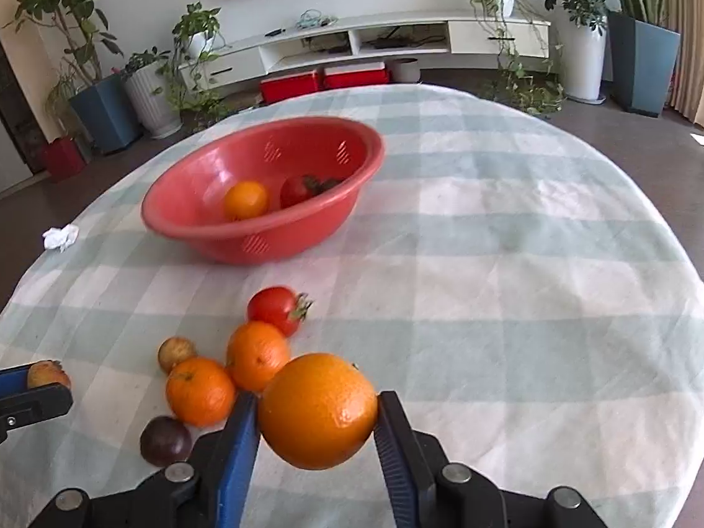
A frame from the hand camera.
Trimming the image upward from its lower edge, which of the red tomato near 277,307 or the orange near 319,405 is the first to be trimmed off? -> the orange
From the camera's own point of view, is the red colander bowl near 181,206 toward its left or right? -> left
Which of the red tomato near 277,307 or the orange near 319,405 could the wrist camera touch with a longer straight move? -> the red tomato
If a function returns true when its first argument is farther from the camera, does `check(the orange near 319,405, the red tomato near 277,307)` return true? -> no
